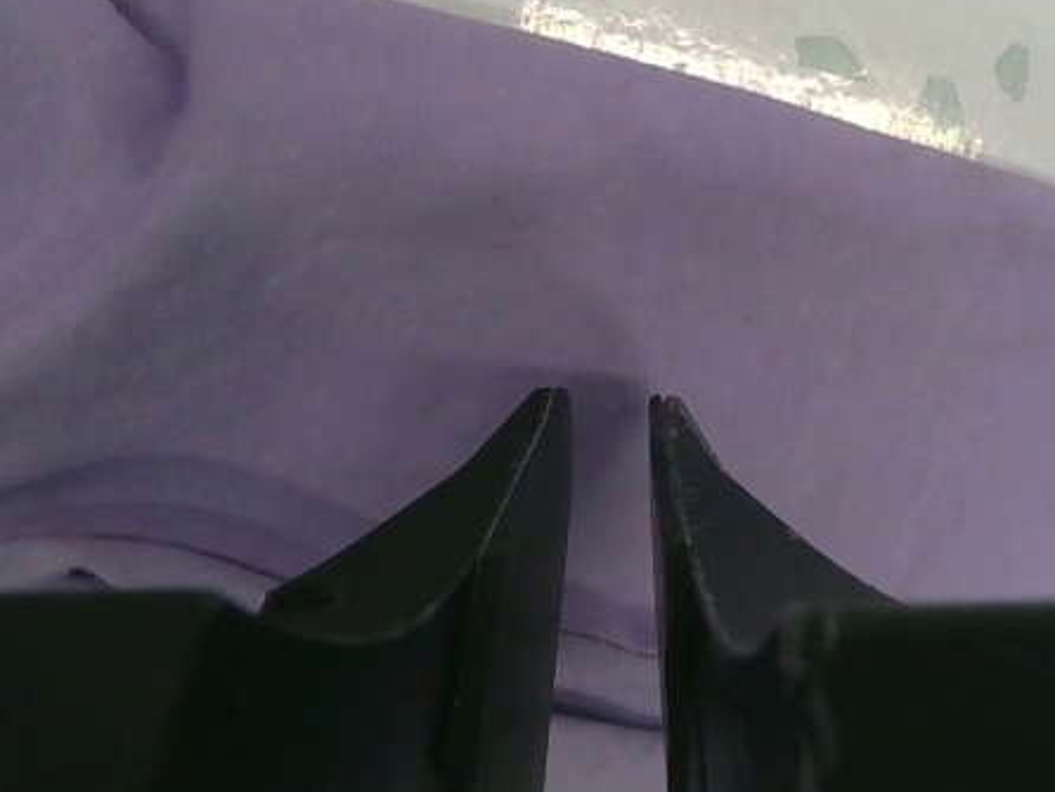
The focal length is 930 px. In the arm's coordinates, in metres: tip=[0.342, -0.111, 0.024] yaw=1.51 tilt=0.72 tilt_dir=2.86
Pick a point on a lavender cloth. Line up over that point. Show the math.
Lavender cloth: at (247, 239)
Where the gripper would land: (596, 389)
Gap right in the image: about -0.055 m
Gap up in the image: about 0.029 m
Image right, in the arm's axes = (cos(yaw), sin(yaw)) = (cos(1.51), sin(1.51)) = (0.061, 0.998)
Image up, in the arm's axes = (-sin(yaw), cos(yaw)) = (-0.998, 0.061)
Move = gap right * image right + gap up * image up = -0.055 * (0.061, 0.998) + 0.029 * (-0.998, 0.061) = (-0.032, -0.053) m
Goal = tip + move = (0.342, -0.111) + (-0.032, -0.053) = (0.310, -0.164) m
Length of the move = sqrt((-0.032)^2 + (-0.053)^2) = 0.062 m
Lined up before the move (within 0.02 m)? 0.062 >= 0.02, so no
